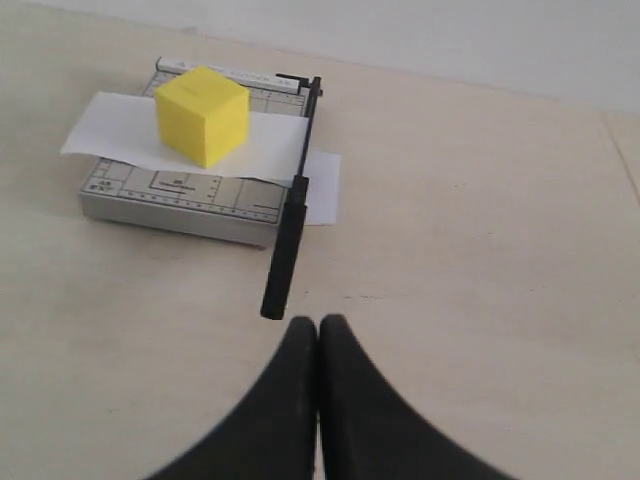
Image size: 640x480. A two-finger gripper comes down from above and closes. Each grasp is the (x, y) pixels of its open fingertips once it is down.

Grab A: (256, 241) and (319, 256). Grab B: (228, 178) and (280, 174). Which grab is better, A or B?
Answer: A

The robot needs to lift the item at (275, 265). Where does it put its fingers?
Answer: [[264, 242], [312, 251]]

